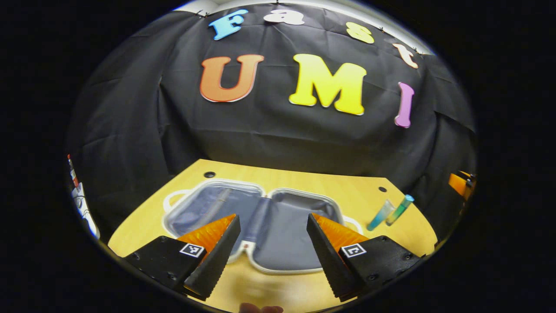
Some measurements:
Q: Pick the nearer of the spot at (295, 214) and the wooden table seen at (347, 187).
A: spot at (295, 214)
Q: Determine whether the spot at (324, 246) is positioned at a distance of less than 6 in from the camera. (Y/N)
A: Y.
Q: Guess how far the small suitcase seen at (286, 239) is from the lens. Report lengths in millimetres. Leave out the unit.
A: 267
